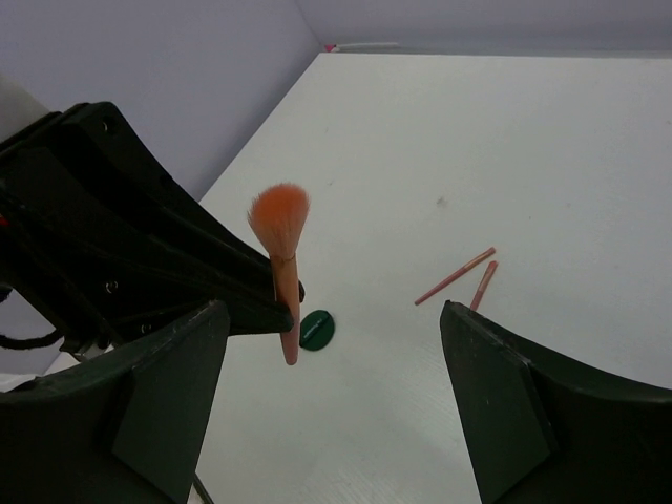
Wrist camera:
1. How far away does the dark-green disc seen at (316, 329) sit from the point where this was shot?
49.6 centimeters
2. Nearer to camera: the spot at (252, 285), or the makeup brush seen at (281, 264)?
the makeup brush seen at (281, 264)
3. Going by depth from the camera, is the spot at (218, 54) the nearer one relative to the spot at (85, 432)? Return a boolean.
false
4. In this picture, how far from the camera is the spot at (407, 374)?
42.1 centimeters
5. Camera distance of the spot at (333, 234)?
57.8 centimeters
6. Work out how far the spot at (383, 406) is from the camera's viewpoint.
41.6 centimeters
